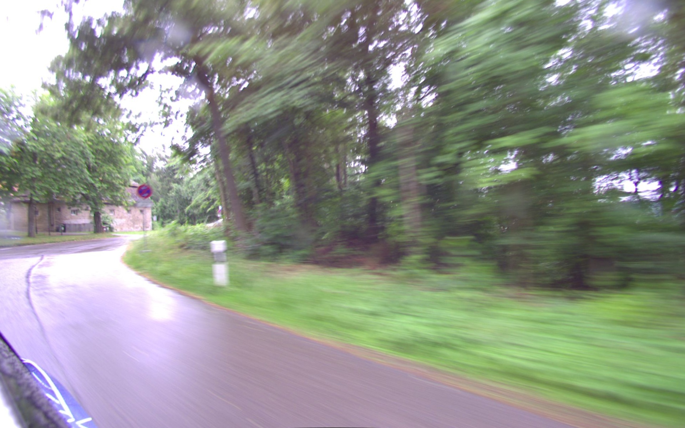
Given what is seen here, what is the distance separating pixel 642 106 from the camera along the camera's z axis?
5136mm

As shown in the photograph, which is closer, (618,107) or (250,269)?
(618,107)

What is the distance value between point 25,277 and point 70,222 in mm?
42382

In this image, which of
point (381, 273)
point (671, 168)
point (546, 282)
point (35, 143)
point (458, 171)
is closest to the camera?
point (546, 282)

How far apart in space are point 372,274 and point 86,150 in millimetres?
43265

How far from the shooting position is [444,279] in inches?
404

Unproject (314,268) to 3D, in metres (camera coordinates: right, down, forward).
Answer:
(-0.81, 1.91, 12.55)

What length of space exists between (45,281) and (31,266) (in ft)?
23.3

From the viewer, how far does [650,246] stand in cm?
701

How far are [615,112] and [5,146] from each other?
3925cm

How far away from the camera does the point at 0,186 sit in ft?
99.5

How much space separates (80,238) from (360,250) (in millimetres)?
43857

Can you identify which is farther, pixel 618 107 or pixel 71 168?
pixel 71 168

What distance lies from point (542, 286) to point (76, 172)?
133ft

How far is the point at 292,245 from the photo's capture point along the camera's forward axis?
11548 mm

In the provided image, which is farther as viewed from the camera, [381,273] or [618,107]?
[381,273]

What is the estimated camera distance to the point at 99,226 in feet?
136

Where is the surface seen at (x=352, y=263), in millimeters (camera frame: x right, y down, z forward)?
(489, 1593, 11607)

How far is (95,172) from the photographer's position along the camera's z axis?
3849 centimetres

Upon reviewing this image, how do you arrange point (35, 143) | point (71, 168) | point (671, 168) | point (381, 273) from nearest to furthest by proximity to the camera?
1. point (381, 273)
2. point (671, 168)
3. point (35, 143)
4. point (71, 168)

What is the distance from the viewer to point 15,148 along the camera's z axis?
2929 centimetres

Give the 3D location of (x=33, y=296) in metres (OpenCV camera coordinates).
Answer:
(-6.80, 1.83, 7.97)

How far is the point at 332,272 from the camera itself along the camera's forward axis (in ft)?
36.1
